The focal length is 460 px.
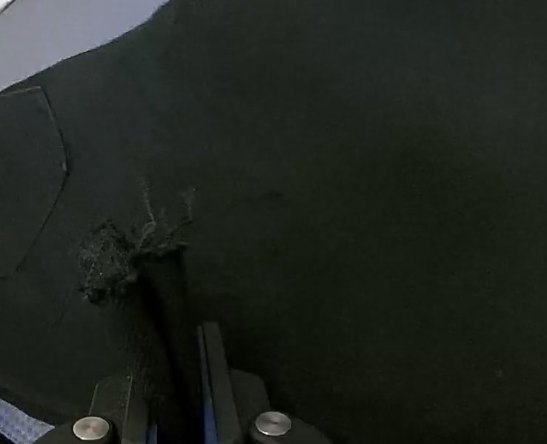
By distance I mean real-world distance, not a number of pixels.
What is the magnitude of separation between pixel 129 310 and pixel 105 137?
13.6cm

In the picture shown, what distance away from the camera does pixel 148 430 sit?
0.08m

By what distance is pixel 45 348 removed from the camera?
17.2 centimetres

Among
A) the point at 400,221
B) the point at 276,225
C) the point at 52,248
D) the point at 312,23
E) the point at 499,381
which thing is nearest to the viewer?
the point at 499,381

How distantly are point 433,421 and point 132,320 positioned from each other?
0.244 ft

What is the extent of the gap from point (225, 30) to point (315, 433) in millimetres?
162

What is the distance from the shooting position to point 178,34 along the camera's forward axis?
193 mm

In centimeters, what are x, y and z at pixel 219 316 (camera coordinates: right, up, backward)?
(-1.6, -2.9, -13.8)

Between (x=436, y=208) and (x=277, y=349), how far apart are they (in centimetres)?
5.8

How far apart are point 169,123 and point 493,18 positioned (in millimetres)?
130

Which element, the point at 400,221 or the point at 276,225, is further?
the point at 276,225

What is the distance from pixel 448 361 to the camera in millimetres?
100

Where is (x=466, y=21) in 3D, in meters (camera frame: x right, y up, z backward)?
(0.068, 0.065, -0.134)

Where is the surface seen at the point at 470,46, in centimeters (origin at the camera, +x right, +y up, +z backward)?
(6.6, 5.5, -12.9)

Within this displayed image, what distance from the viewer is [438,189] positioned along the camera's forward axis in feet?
0.39

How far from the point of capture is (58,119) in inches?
8.35

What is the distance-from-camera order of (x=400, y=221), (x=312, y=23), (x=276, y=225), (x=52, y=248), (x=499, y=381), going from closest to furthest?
(x=499, y=381) → (x=400, y=221) → (x=276, y=225) → (x=312, y=23) → (x=52, y=248)

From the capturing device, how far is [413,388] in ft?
0.34

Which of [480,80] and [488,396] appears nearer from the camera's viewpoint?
[488,396]

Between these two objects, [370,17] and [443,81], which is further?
[370,17]

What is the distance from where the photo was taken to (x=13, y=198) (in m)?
0.22

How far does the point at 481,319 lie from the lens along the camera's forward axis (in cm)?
9.9

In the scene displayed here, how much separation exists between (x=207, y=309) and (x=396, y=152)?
0.246ft
